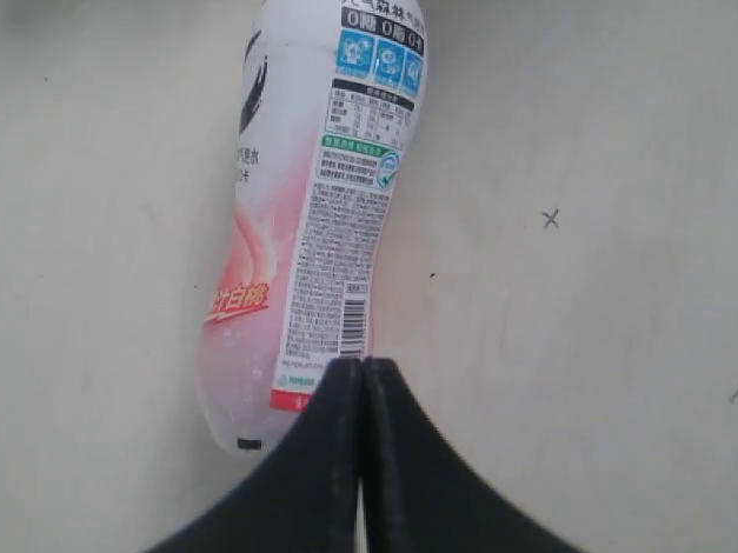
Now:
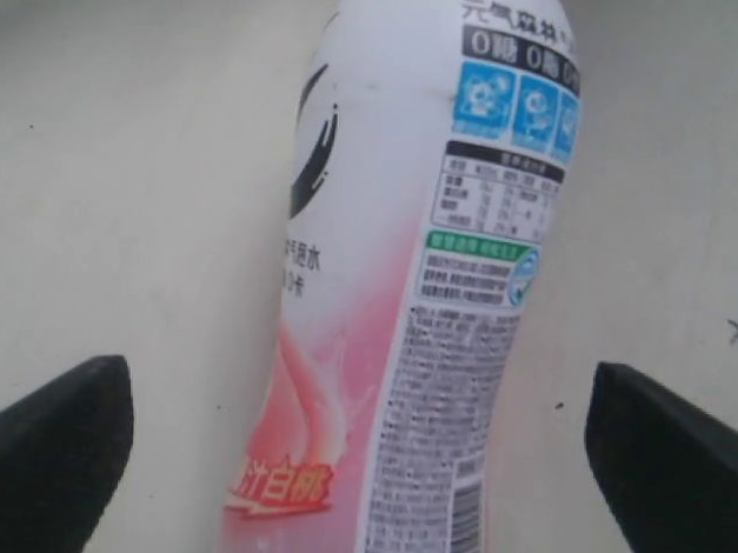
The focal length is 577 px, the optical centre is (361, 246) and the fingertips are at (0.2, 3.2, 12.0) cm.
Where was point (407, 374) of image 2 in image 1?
[313, 226]
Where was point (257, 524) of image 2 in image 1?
[223, 324]
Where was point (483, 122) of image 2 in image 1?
[354, 68]
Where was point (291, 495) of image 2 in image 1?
[244, 303]
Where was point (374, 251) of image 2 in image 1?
[291, 149]
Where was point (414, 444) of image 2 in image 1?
[319, 269]
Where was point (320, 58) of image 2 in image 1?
[257, 26]
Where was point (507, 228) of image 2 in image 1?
[373, 135]
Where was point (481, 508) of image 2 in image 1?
[366, 317]
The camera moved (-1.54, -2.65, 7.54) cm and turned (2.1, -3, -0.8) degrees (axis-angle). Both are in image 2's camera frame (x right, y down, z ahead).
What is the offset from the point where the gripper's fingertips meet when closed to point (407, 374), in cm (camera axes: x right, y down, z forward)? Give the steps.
In image 1: (313, 226)
Lens distortion: small
Corrected for the turn = (313, 226) rotated by (-2.1, 3, 0.8) degrees = (343, 247)
Parallax in y = 247 - 374 = -127 px
Pixels from centre = 247 - 246 = 1 px
Depth = (focal length * move down - pixels from centre * move ahead) / parallax = (577 * (-2.65) - 1 * 7.54) / (-127) = (-1529.05 - 7.54) / (-127) = -1536.59 / (-127) = 12.1 cm
Right of the camera = (x - centre x) * depth / focal length = (407 - 361) * 12.1 / 577 = 1.0 cm
Down from the camera = (y - centre y) * depth / focal length = (374 - 246) * 12.1 / 577 = 2.7 cm
From the fingertips = (right, down, depth) - fingertips = (1.0, 2.7, 12.1) - (0.2, 3.2, 12.0) = (0.8, -0.5, 0.1) cm
Between the fingers? yes
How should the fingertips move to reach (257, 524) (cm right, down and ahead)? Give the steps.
In image 1: (223, 324)
Lens distortion: small
Corrected for the turn = (223, 324) rotated by (-2.1, 3, 0.8) degrees = (253, 343)
Parallax in y = 343 - 524 = -181 px
Pixels from centre = 343 - 246 = 97 px
Depth = (focal length * move down - pixels from centre * move ahead) / parallax = (577 * (-2.65) - 97 * 7.54) / (-181) = (-1529.05 - 731.38) / (-181) = -2260.43 / (-181) = 12.5 cm
Right of the camera = (x - centre x) * depth / focal length = (257 - 361) * 12.5 / 577 = -2.3 cm
Down from the camera = (y - centre y) * depth / focal length = (524 - 246) * 12.5 / 577 = 6.0 cm
From the fingertips = (right, down, depth) - fingertips = (-2.3, 6.0, 12.5) - (0.2, 3.2, 12.0) = (-2.5, 2.8, 0.5) cm
Between the fingers? no
